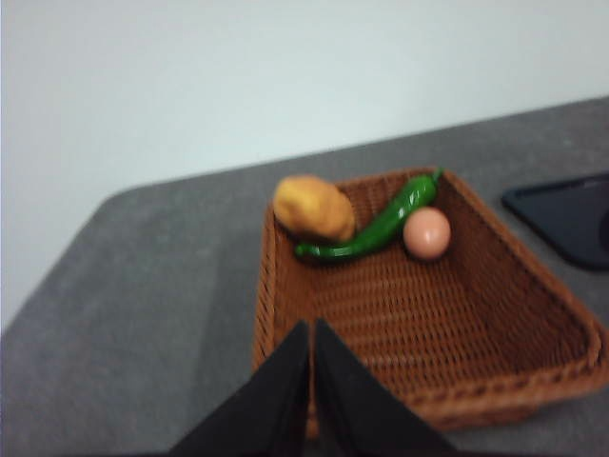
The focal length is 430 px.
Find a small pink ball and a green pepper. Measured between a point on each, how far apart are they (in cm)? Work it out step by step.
Small pink ball: pixel (427, 233), depth ≈ 38.3 cm
Green pepper: pixel (376, 224), depth ≈ 42.1 cm
Offset across the image ≈ 4.1 cm
Depth offset = 42.1 - 38.3 = 3.8 cm
Total distance = √(offset across the image² + depth offset²) = √(4.1² + 3.8²) = 5.6 cm
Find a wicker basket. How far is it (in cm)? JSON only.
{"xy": [476, 325], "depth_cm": 32.6}
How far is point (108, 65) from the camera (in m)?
0.632
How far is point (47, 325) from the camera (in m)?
0.425
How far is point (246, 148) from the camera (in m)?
0.714
